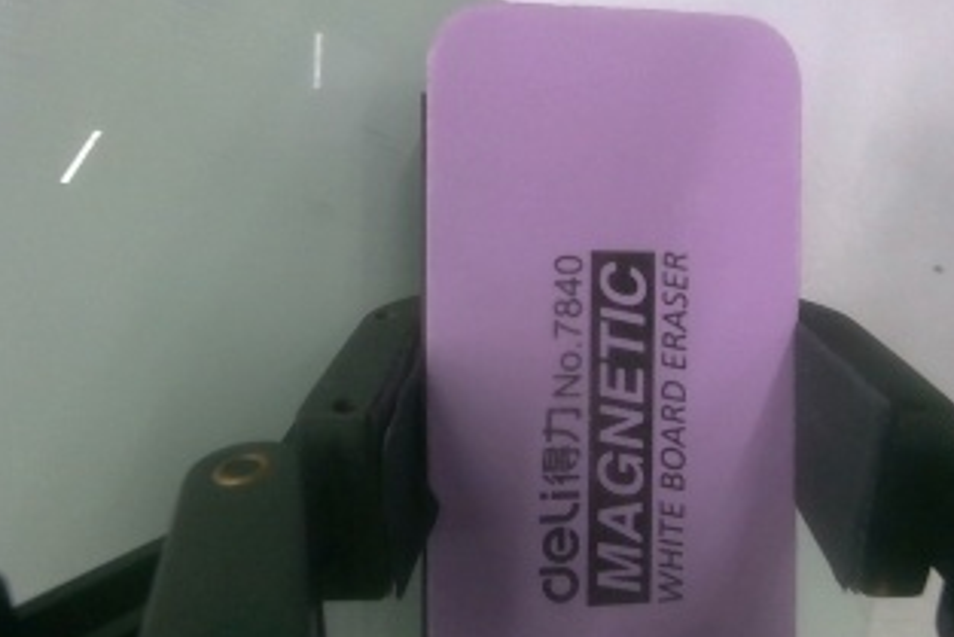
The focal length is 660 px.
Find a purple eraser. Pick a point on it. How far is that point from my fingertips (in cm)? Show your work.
Where the fingertips would meet: pixel (593, 349), depth ≈ 11.4 cm
Purple eraser: pixel (614, 114), depth ≈ 8.8 cm
Forward = object depth − fingertip depth = 8.8 − 11.4 = -2.6 cm
Right of the fingertips ≈ 0.1 cm
Down from the fingertips ≈ -3.3 cm
Straight-line distance = √(forward² + right² + down²) = √((-2.6)² + 0.1² + (-3.3)²) = 4.2 cm
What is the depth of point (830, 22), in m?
0.348
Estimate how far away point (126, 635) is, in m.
0.065
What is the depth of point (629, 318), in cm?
8.8
